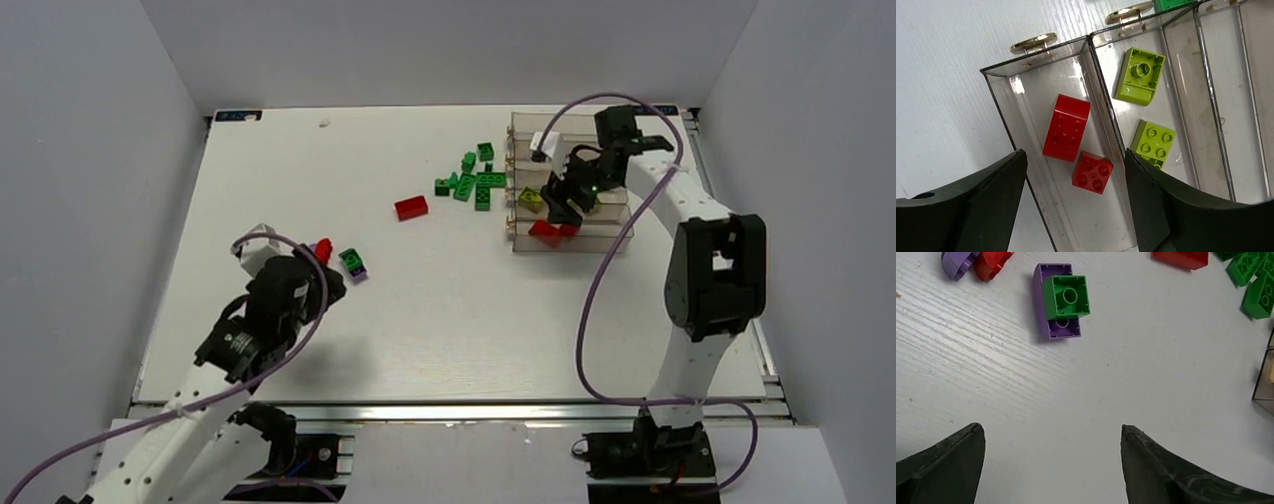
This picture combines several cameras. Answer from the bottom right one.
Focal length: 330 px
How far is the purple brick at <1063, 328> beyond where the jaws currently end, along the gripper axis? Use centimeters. Estimated 14.5 centimeters.
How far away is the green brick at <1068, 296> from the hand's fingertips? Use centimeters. The gap is 15.5 centimeters.
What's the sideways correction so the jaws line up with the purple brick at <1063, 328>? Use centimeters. Roughly 0.4 centimeters right for the purple brick at <1063, 328>.
